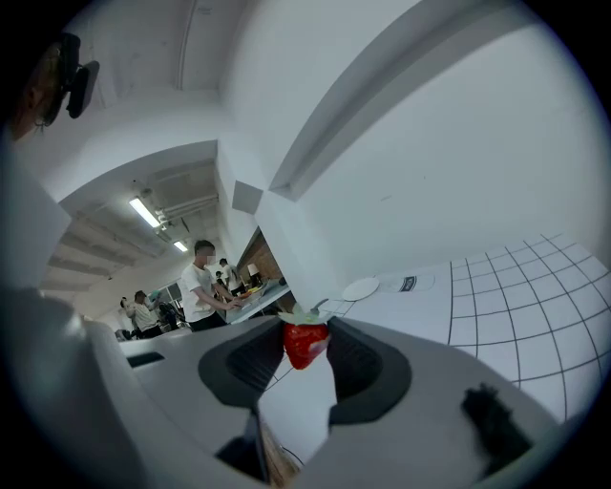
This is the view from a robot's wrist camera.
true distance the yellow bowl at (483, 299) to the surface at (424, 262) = not in view
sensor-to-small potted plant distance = can't see any small potted plant
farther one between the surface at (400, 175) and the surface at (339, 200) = the surface at (339, 200)
